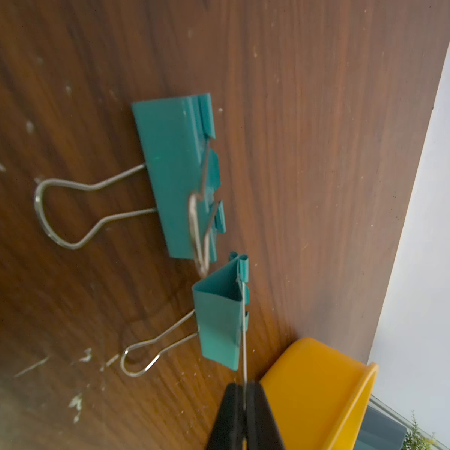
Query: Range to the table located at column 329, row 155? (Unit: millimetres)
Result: 183 mm
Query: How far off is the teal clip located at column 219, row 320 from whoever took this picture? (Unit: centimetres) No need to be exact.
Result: 11 cm
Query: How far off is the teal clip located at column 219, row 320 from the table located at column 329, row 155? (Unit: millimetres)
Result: 138 mm
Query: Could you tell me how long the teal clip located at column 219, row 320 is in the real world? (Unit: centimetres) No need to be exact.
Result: 5 cm
